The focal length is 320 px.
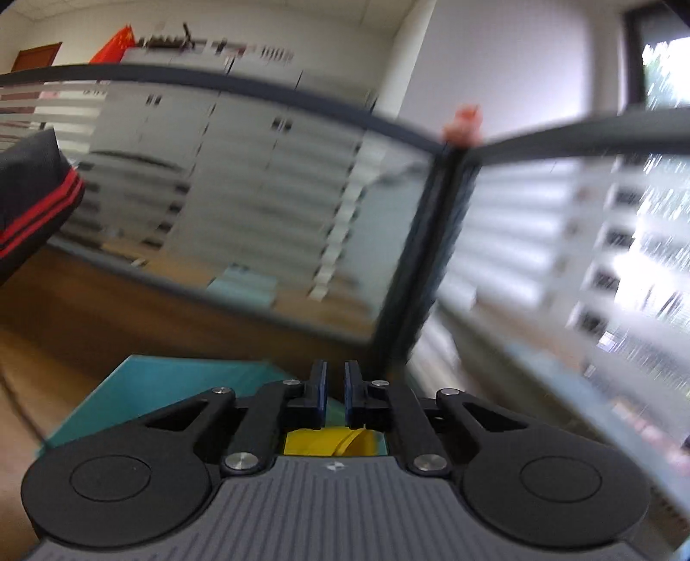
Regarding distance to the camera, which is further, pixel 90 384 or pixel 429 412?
pixel 90 384

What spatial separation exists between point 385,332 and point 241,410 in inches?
10.27

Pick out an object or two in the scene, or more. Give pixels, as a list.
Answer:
- teal tray (163, 388)
- yellow folded bag (323, 442)

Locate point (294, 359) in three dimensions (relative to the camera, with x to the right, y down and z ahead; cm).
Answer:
(-4.1, 6.5, 34.3)

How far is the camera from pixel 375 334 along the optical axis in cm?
33.9

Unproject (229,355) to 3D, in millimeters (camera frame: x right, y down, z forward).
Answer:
(-111, 62, 335)

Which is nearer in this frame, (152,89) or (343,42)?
(152,89)

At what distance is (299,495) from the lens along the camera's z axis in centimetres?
5.1

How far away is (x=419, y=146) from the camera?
0.29 meters

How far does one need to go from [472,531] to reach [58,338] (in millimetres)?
478

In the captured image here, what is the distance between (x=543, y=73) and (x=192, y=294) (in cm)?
155.7

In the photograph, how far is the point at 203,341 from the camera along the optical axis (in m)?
0.33

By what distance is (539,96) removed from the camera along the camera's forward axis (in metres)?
0.96

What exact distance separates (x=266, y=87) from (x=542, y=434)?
0.33 meters

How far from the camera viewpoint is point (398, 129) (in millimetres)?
284

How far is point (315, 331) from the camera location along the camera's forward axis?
33.9 cm

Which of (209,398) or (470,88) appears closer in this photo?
(209,398)

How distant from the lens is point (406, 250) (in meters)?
0.32
